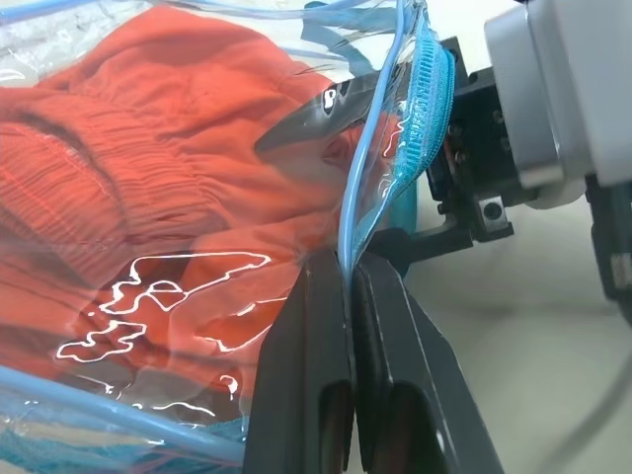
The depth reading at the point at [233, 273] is 12.5 cm.
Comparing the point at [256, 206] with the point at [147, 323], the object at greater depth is the point at [256, 206].
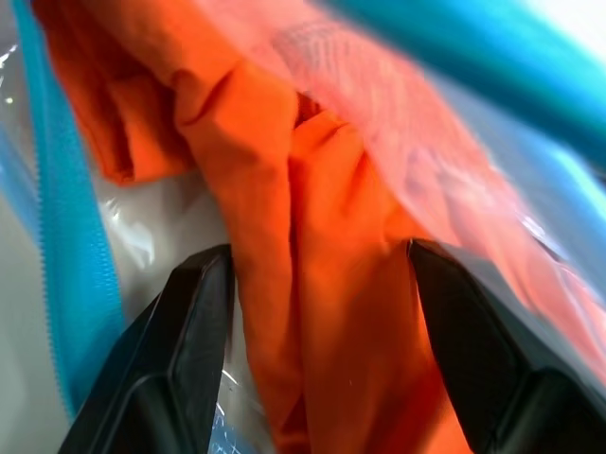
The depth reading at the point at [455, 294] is 7.9 cm.
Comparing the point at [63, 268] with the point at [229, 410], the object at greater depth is the point at [229, 410].
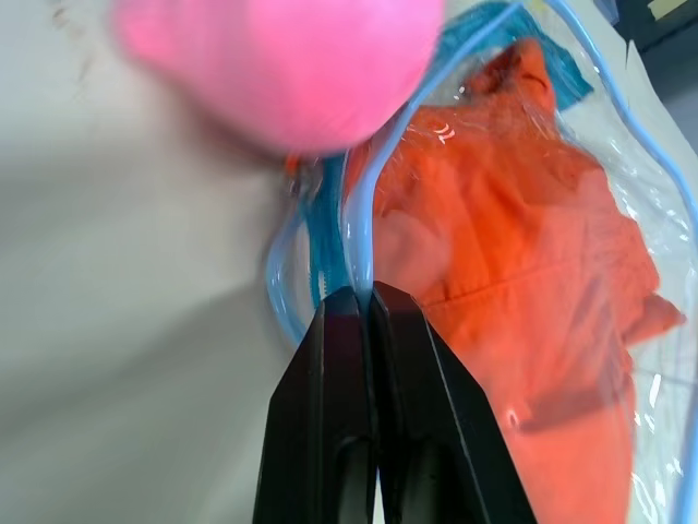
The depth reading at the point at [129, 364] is 9.9 cm.
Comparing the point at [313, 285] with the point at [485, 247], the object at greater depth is the point at [485, 247].
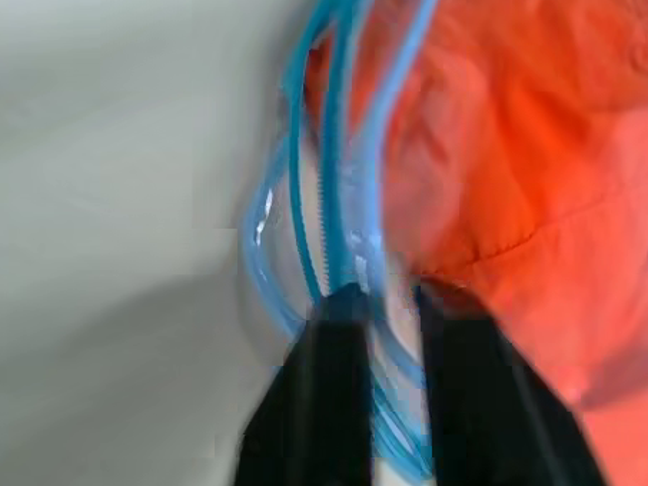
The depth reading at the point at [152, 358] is 11.2 cm.
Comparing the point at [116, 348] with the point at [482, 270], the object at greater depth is the point at [482, 270].
